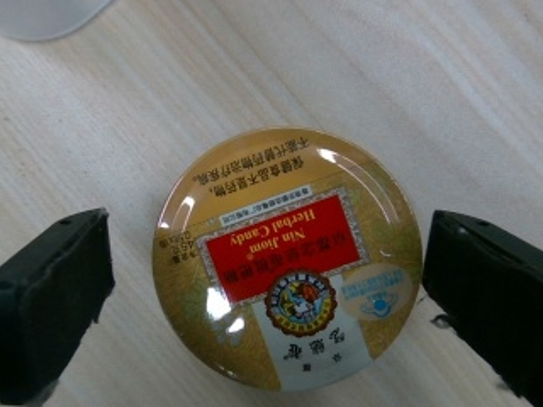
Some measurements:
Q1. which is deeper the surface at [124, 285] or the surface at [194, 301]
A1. the surface at [124, 285]

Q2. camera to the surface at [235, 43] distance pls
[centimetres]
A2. ~11.5 centimeters

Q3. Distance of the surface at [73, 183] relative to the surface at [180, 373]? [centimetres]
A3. ~7.3 centimeters

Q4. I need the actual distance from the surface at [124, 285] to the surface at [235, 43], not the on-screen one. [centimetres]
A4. ~8.7 centimeters

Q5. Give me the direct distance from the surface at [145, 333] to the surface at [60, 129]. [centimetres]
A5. ~7.3 centimeters

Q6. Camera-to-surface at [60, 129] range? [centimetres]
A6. ~11.5 centimeters

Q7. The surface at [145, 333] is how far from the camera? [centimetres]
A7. ~12.0 centimeters

